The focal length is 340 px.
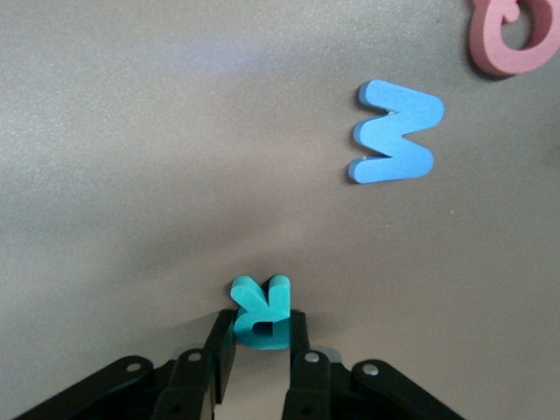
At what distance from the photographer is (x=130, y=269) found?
0.144 m

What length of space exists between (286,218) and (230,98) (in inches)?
2.06

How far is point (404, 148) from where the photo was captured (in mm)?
130

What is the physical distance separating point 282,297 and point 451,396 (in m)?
0.120

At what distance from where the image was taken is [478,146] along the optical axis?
140 millimetres

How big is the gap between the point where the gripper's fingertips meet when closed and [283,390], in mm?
30

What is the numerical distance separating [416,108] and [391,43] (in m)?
0.026

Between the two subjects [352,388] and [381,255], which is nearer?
[352,388]

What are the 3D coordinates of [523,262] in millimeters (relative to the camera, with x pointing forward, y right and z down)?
(160, 115, 23)

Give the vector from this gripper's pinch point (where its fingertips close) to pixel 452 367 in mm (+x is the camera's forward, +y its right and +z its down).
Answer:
(13, 100, 18)

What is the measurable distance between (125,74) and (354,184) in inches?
3.78

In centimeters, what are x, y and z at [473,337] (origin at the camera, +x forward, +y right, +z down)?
(17.2, 9.7, 6.3)

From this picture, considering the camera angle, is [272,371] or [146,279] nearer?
[146,279]

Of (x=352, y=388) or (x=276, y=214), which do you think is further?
(x=276, y=214)

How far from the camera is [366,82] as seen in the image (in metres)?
0.126

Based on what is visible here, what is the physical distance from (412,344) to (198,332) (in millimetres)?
106

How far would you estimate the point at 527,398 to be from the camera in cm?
18.8

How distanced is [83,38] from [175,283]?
9.8 centimetres

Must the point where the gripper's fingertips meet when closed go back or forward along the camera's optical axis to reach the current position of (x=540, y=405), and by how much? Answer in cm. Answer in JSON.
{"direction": "forward", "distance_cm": 2.7}

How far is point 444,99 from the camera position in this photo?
133mm

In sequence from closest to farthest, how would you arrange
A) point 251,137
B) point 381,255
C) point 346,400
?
1. point 346,400
2. point 251,137
3. point 381,255

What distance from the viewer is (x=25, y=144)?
124 millimetres

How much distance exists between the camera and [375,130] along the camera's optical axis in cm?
12.7

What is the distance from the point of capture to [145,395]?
0.346ft

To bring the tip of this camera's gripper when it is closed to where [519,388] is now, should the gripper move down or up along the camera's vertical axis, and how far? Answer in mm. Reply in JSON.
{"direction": "down", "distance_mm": 34}

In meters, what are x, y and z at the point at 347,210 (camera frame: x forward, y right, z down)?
(0.144, 0.028, -0.001)

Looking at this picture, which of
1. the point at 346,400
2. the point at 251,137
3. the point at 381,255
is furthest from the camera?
the point at 381,255
